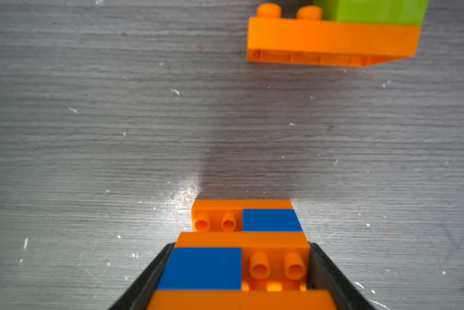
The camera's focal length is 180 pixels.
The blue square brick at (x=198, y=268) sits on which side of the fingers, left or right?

left

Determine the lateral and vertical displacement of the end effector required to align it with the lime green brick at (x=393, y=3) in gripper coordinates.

right 5.0 centimeters and up 10.1 centimeters

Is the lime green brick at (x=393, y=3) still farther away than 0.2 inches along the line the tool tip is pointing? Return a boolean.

true

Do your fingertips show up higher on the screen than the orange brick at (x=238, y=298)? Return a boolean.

true

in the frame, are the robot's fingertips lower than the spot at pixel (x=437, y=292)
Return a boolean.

false

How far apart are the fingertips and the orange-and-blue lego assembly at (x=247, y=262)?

1.0 centimeters

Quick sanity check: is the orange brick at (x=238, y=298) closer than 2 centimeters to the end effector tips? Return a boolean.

false

